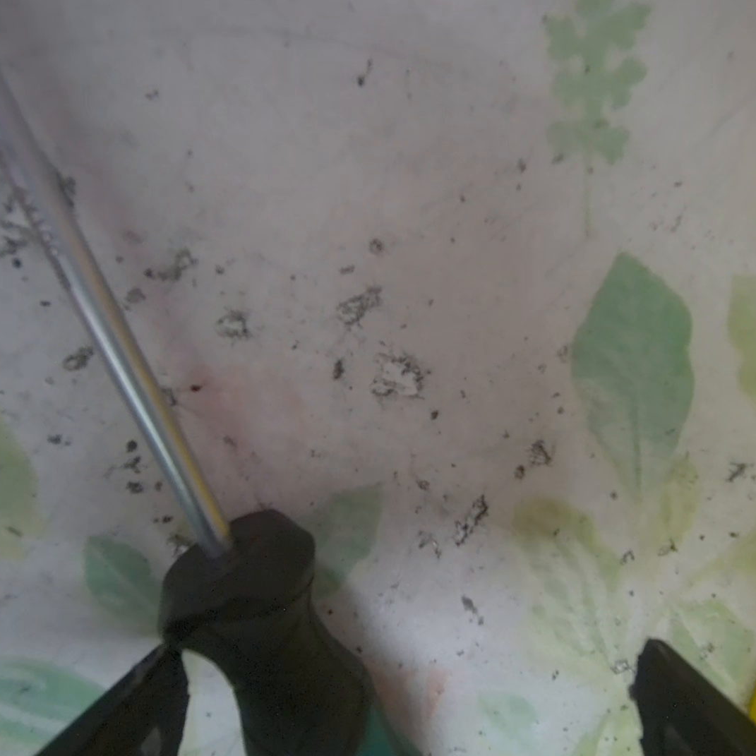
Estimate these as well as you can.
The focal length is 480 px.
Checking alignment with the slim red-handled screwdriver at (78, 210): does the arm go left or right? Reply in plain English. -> I don't see the slim red-handled screwdriver anywhere in the frame.
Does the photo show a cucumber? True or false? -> false
